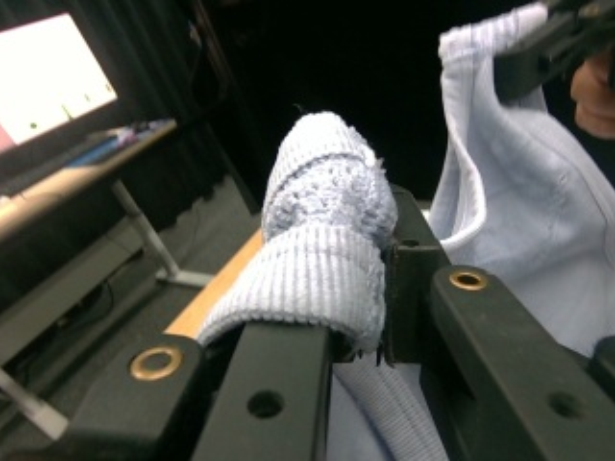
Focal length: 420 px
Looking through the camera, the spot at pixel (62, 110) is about 63.5 in away.
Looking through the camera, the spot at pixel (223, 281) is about 27.8 in away.
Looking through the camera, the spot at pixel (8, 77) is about 57.8 in away.
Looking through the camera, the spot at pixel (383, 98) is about 48.4 in away.
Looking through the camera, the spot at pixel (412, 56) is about 43.9 in away.
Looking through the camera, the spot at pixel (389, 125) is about 49.9 in away.
